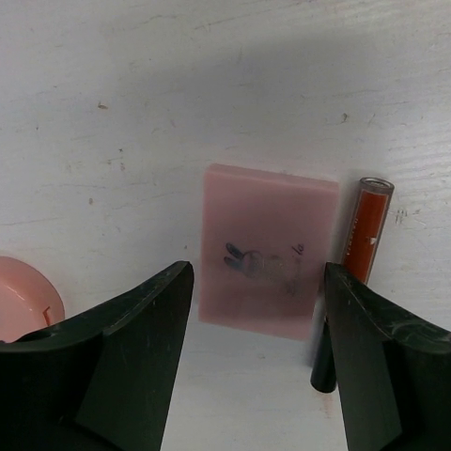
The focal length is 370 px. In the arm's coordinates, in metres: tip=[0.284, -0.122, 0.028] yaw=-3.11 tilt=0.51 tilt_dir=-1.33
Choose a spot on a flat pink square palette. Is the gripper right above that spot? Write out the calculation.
Flat pink square palette: at (267, 249)
Going straight down, the gripper lands at: (259, 263)
Gap right in the image ≈ 0.003 m
Gap up in the image ≈ 0.007 m
Image right, in the arm's axes = (cos(yaw), sin(yaw)) = (cos(-3.11), sin(-3.11)) = (-1.000, -0.032)
Image up, in the arm's axes = (-sin(yaw), cos(yaw)) = (0.032, -1.000)
Move = gap right × image right + gap up × image up = 0.003 × (-1.000, -0.032) + 0.007 × (0.032, -1.000) = (-0.003, -0.007) m
Goal = tip + move = (0.284, -0.122) + (-0.003, -0.007) = (0.281, -0.129) m
Distance to move = √((-0.003)² + (-0.007)²) = 0.008 m
Lined up (within 0.02 m)? 0.008 < 0.02, so yes
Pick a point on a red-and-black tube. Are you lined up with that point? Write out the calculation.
Red-and-black tube: at (363, 235)
Going straight down, the gripper lands at: (259, 263)
Gap right in the image ≈ 0.041 m
Gap up in the image ≈ 0.017 m
Image right, in the arm's axes = (cos(yaw), sin(yaw)) = (cos(-3.11), sin(-3.11)) = (-1.000, -0.032)
Image up, in the arm's axes = (-sin(yaw), cos(yaw)) = (0.032, -1.000)
Move = gap right × image right + gap up × image up = 0.041 × (-1.000, -0.032) + 0.017 × (0.032, -1.000) = (-0.040, -0.018) m
Goal = tip + move = (0.284, -0.122) + (-0.040, -0.018) = (0.244, -0.140) m
Distance to move = √((-0.040)² + (-0.018)²) = 0.044 m
Lined up (within 0.02 m)? 0.044 ≥ 0.02, so no
